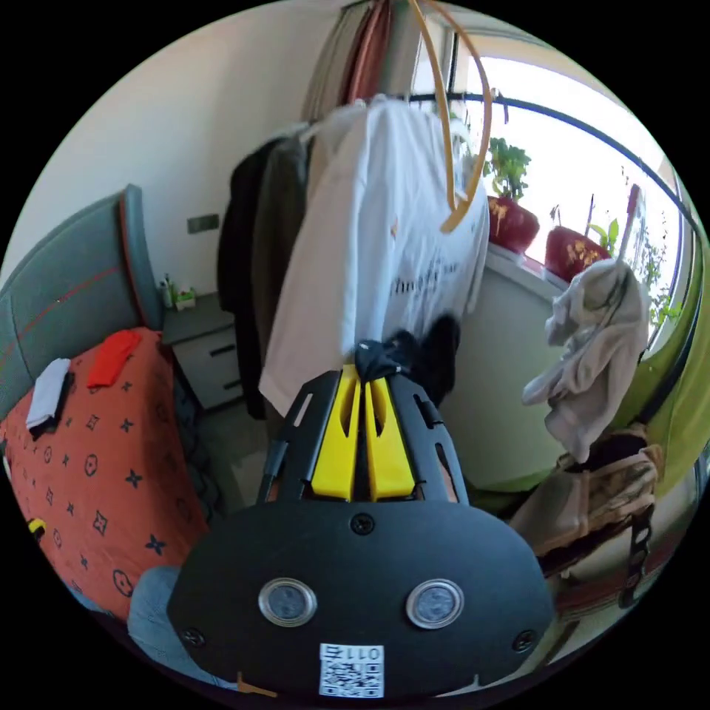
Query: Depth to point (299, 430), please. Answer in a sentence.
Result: Seen from the camera, point (299, 430) lies at a depth of 7.6 cm.
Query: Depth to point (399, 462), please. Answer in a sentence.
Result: Seen from the camera, point (399, 462) lies at a depth of 6.5 cm.
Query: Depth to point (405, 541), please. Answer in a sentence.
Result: Seen from the camera, point (405, 541) lies at a depth of 3.9 cm.
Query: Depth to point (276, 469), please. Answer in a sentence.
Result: Seen from the camera, point (276, 469) lies at a depth of 6.3 cm.
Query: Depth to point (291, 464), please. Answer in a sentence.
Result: Seen from the camera, point (291, 464) lies at a depth of 6.3 cm.
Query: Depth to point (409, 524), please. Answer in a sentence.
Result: Seen from the camera, point (409, 524) lies at a depth of 4.3 cm.
